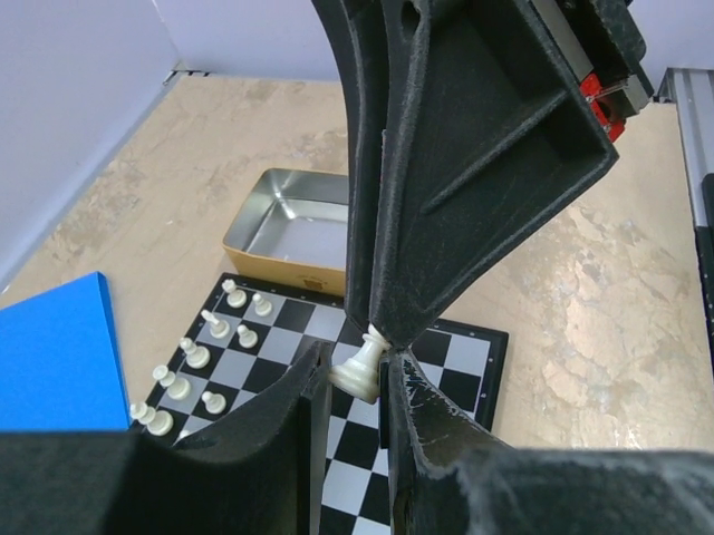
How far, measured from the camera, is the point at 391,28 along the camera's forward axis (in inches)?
4.85

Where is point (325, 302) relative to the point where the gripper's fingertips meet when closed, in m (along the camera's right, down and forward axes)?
(-0.031, 0.006, 0.301)

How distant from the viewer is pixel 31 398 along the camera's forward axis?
0.446m

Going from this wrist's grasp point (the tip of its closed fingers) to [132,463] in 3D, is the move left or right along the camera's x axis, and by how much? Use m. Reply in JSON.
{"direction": "left", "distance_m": 0.017}

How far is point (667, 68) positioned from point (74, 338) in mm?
755

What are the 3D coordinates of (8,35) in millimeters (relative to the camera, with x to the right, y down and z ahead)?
(-380, -255, 550)

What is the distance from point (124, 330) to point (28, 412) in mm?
102

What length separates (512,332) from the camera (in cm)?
41.9

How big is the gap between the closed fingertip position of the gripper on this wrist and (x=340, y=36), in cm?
9.9

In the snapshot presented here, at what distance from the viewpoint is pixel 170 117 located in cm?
69.9

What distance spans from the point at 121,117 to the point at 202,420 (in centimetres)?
51.0

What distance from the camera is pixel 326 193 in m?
0.534

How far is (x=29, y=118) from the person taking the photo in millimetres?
588

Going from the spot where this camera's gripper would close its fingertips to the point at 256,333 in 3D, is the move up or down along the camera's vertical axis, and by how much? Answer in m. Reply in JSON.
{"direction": "down", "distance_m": 0.034}

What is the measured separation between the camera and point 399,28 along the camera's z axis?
11.9 centimetres

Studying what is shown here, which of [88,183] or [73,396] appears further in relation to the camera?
[88,183]

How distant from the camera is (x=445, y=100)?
123 mm

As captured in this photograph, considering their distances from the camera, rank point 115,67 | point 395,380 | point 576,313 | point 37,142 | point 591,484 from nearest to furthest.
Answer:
point 591,484
point 395,380
point 576,313
point 37,142
point 115,67

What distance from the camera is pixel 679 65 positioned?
1.911 feet

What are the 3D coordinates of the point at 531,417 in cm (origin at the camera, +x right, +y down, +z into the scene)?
(14.0, 12.0, 37.2)

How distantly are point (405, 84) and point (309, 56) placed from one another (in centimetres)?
67.5

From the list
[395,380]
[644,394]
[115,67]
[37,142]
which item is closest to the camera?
[395,380]

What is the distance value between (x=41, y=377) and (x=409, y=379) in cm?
46.5

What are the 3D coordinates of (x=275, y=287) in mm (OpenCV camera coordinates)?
(-78, 19, 469)

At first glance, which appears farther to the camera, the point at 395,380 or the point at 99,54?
the point at 99,54

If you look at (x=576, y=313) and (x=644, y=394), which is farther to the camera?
(x=576, y=313)

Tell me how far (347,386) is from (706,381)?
0.377m
